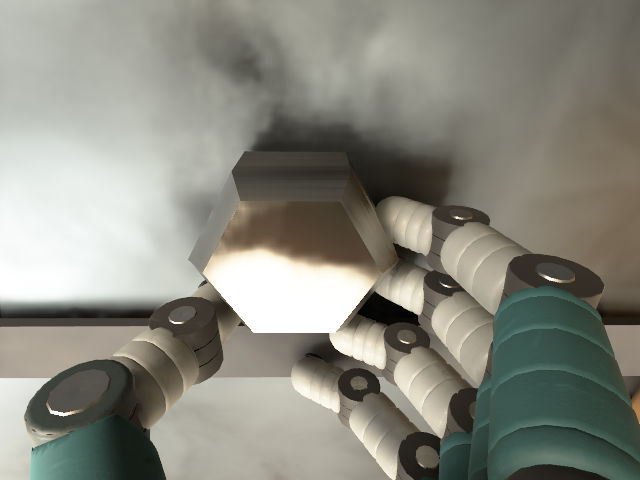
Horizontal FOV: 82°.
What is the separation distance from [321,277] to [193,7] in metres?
0.088

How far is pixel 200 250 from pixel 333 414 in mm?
125

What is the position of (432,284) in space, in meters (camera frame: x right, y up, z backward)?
(0.036, -0.014, -0.115)

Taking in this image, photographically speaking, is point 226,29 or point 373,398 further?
point 373,398

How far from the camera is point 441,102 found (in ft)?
0.390

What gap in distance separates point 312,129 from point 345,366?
0.102m

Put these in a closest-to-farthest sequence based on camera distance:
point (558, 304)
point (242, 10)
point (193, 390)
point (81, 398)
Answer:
point (558, 304) < point (81, 398) < point (242, 10) < point (193, 390)

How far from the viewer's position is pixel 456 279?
0.100 m

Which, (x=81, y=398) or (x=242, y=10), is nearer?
(x=81, y=398)

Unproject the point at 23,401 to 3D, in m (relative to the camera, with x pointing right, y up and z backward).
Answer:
(-0.151, -0.082, -0.185)

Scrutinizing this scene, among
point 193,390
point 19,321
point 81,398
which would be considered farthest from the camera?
point 193,390

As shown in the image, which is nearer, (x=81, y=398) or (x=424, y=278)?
(x=81, y=398)

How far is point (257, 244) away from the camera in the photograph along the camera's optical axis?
109 mm

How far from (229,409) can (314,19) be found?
0.589ft

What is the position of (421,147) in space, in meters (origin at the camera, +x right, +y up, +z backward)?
(0.035, 0.032, -0.126)

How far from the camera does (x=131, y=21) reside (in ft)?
0.352

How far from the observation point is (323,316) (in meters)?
0.122

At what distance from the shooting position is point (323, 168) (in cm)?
11.0

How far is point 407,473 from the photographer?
0.354 feet

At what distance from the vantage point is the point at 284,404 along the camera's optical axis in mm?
188

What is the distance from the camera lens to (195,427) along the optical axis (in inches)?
7.73

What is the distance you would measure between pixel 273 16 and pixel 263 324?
3.77 inches

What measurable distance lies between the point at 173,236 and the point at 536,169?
0.136 metres
